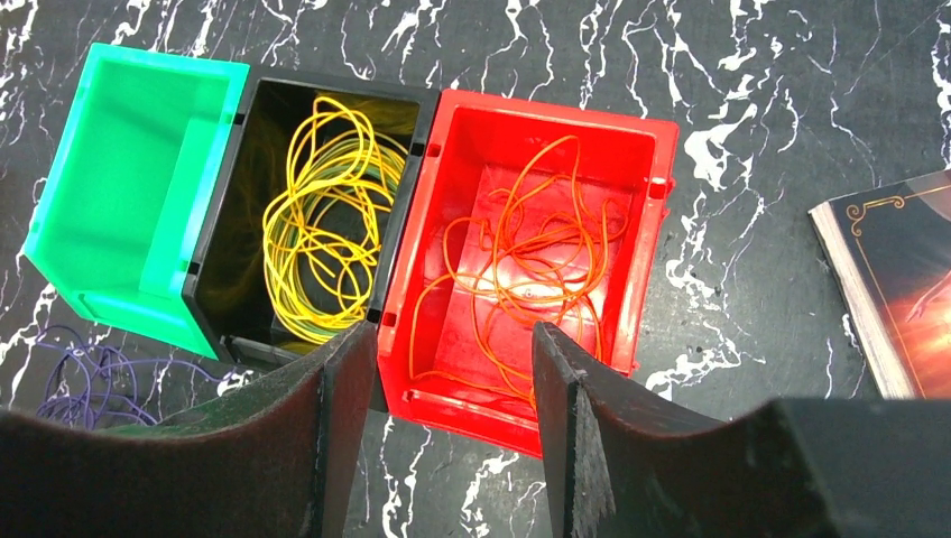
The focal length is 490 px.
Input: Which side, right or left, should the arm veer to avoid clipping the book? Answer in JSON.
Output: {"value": "left"}
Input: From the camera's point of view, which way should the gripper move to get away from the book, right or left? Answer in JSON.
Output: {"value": "left"}
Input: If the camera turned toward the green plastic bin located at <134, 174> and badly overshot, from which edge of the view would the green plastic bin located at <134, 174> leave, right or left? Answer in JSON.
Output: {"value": "right"}
